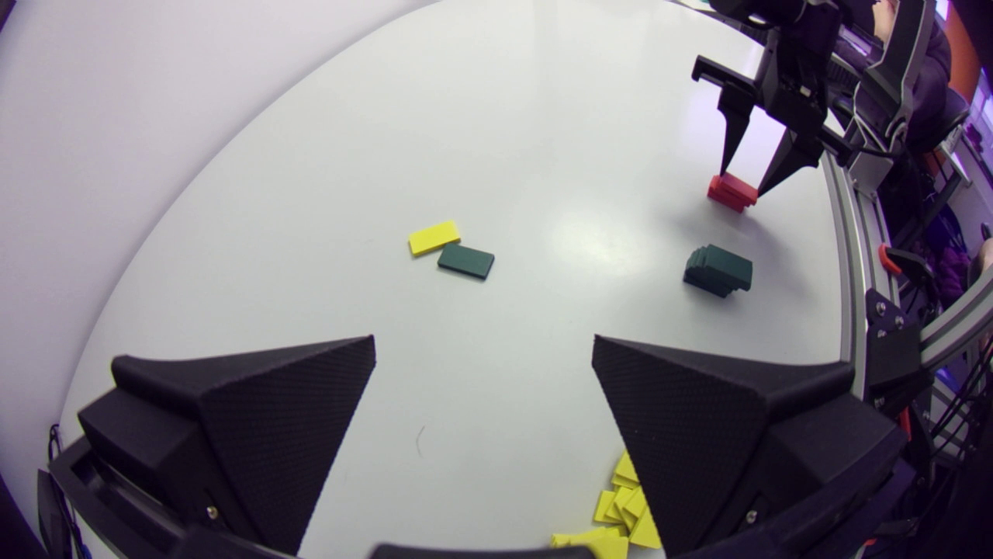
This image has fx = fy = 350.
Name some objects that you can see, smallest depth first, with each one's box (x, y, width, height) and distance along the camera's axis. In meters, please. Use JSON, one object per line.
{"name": "yellow block", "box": [623, 486, 24, 32], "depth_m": 0.155}
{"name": "dark green block", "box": [701, 245, 52, 45], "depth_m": 0.214}
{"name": "dark green block", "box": [686, 268, 50, 24], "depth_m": 0.235}
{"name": "dark green block", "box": [438, 243, 57, 37], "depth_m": 0.284}
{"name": "yellow block", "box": [409, 220, 51, 36], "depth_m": 0.297}

